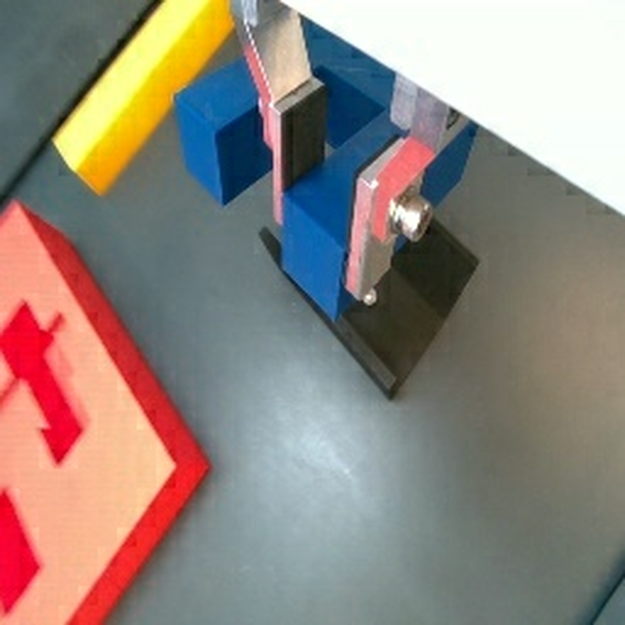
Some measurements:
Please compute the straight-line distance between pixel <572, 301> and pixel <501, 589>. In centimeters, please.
15.0 centimeters
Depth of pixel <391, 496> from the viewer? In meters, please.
0.260 meters
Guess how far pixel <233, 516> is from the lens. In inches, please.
11.0 inches
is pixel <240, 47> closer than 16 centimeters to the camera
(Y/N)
N
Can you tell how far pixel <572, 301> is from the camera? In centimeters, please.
26.0 centimeters
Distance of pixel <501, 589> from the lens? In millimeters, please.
235 millimeters
